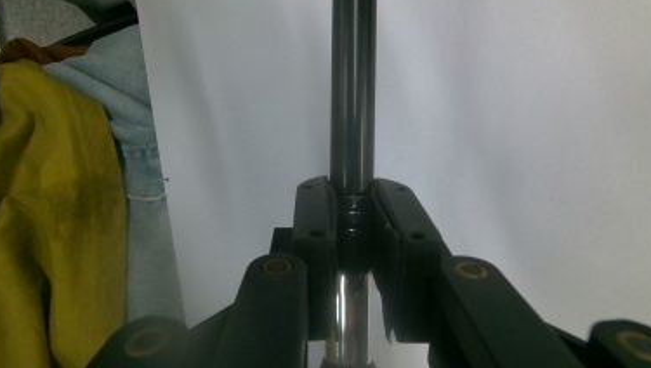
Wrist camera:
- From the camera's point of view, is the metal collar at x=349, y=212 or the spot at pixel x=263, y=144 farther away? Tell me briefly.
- The spot at pixel x=263, y=144, I'd say.
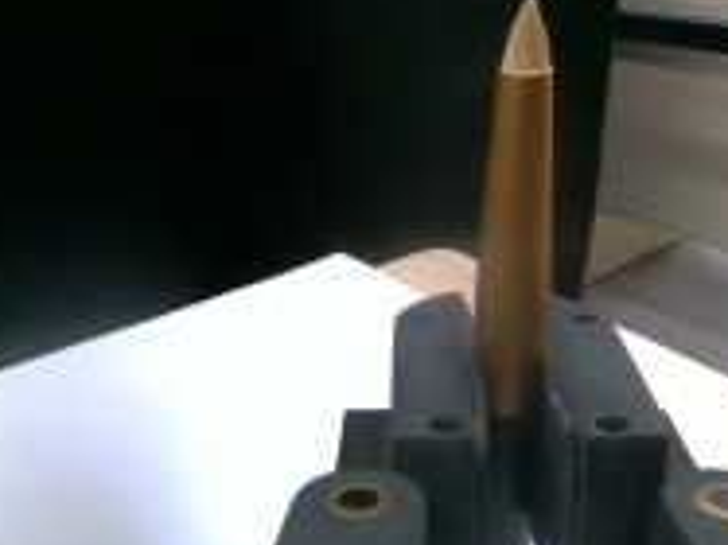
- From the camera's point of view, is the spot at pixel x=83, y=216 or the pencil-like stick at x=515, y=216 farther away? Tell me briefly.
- The spot at pixel x=83, y=216, I'd say.
